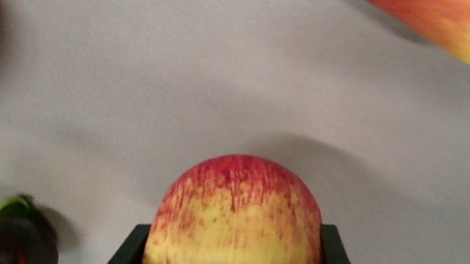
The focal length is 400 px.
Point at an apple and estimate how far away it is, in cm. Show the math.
Location: (232, 260)
Endpoints: (144, 251), (320, 251)
Apparent span = 320 − 144 = 176 px
Actual span ≈ 6.0 cm
Depth = focal length × actual span / apparent span = 400 × 6.0 / 176 = 13.6 cm
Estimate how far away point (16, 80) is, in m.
0.226
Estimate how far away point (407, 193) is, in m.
0.197
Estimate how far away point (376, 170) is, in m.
0.197
